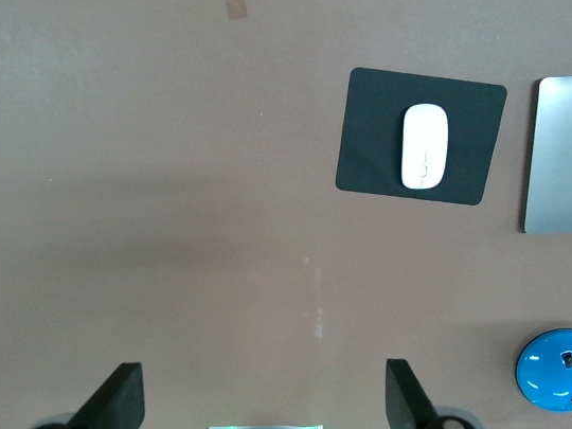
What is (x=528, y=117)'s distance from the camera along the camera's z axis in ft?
1.766

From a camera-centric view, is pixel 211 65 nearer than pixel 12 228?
Yes

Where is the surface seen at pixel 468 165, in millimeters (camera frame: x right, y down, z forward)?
(251, -67, 559)

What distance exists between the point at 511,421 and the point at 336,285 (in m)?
0.388

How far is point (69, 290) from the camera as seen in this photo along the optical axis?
2.051ft

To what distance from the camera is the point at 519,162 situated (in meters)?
0.555

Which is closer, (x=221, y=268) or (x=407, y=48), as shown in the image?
(x=407, y=48)

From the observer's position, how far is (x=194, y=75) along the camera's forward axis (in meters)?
0.535

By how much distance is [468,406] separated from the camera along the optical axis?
667mm

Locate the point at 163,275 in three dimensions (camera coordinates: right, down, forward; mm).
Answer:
(-182, 92, 614)

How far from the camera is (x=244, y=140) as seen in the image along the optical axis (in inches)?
21.90

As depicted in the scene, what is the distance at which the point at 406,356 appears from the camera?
64.3 cm

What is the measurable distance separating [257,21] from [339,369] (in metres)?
0.522

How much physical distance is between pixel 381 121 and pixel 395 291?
252 mm

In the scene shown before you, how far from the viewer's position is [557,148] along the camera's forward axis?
21.28 inches

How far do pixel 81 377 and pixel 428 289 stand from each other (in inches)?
22.45

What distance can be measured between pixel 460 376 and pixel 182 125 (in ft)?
1.882

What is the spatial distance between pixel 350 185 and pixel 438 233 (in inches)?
5.78

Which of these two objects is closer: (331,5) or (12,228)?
(331,5)

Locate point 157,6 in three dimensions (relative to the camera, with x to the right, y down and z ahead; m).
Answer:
(-0.162, -0.261, 0.514)

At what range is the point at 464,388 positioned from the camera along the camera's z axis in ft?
2.158
